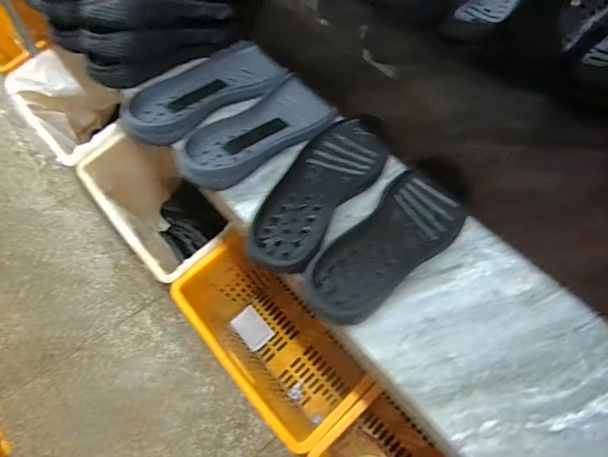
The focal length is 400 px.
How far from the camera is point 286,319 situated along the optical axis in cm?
128.8

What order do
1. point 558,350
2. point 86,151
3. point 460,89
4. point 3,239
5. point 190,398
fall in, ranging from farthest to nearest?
point 3,239
point 190,398
point 86,151
point 460,89
point 558,350

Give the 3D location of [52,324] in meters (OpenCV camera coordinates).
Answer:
(-0.884, 0.336, 1.423)

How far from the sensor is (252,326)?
1287 millimetres

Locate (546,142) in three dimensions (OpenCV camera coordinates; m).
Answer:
(0.395, -0.140, 0.659)

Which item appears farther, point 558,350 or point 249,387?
point 249,387

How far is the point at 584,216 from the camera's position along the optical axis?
0.612 metres

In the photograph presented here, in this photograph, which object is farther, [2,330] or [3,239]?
[3,239]

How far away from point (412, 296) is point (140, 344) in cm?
117.7

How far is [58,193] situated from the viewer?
167.9cm

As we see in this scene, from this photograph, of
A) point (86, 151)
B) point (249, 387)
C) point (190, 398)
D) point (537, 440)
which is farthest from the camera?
point (190, 398)

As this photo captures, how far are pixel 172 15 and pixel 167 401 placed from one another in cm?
110.6

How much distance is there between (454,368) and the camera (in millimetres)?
430

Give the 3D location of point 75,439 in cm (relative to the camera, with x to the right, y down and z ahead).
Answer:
(-68.5, 63.2, 121.3)

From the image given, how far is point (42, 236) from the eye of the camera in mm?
1574

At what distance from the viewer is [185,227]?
1.351m

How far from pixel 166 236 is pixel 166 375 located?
45.2 cm

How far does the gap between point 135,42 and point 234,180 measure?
29.6 centimetres

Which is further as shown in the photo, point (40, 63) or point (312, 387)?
point (40, 63)

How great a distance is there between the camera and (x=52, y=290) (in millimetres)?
1484

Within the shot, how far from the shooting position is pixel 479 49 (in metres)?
0.681

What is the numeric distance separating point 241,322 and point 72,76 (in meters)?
1.033

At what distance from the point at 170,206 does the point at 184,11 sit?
0.900 m
